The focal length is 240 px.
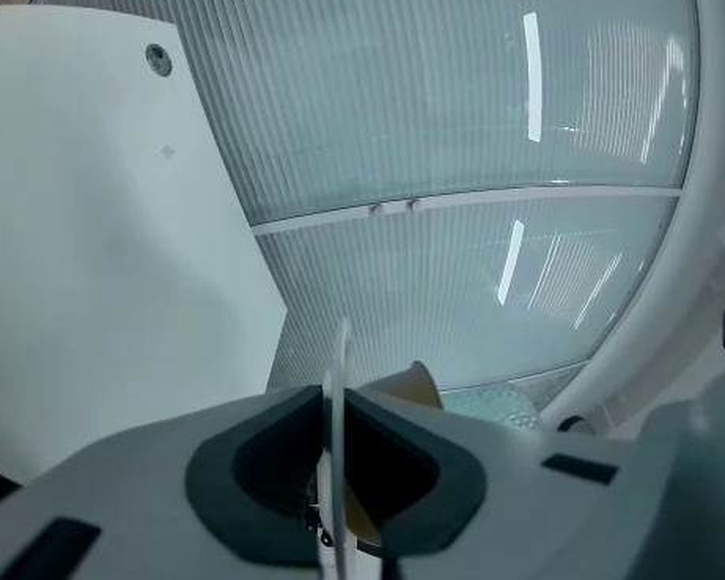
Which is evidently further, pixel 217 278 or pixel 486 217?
pixel 486 217

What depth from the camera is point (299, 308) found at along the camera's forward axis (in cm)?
84.4

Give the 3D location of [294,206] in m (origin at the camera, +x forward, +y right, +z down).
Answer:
(0.597, -0.179, -0.226)

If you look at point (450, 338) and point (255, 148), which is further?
point (450, 338)

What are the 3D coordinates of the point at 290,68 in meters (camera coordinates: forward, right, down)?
(0.380, -0.142, -0.484)

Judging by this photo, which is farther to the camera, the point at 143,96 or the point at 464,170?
the point at 464,170

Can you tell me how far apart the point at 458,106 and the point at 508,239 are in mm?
426

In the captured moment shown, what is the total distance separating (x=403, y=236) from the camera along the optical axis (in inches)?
26.56

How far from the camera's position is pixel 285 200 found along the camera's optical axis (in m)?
0.58

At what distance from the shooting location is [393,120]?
1.553ft

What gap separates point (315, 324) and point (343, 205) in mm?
487

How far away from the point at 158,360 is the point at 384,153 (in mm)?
615

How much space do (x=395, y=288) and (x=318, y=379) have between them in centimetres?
68.4

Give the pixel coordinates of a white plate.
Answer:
(340, 396)

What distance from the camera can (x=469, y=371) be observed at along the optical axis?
3.892 feet

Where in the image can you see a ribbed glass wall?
[455,68]

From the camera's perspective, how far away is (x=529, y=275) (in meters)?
0.79

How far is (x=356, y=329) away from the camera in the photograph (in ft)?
3.04

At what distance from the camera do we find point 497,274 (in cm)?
78.1
